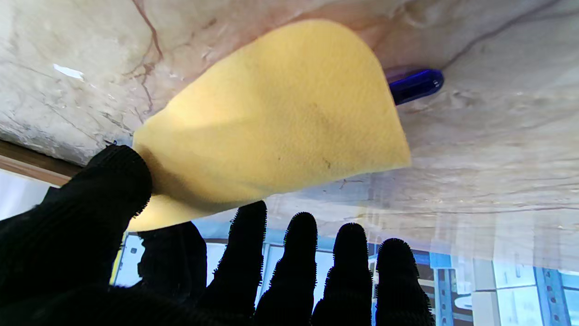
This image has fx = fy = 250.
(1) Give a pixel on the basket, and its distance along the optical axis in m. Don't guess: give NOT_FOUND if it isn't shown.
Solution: NOT_FOUND
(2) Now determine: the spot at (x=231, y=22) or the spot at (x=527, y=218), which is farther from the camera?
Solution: The spot at (x=527, y=218).
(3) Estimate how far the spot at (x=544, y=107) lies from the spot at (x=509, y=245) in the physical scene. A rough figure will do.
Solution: 0.21 m.
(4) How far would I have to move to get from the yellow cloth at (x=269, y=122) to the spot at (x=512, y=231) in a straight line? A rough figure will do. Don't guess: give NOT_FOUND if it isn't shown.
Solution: 0.20 m.
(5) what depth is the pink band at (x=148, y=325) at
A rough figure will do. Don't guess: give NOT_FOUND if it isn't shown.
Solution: NOT_FOUND
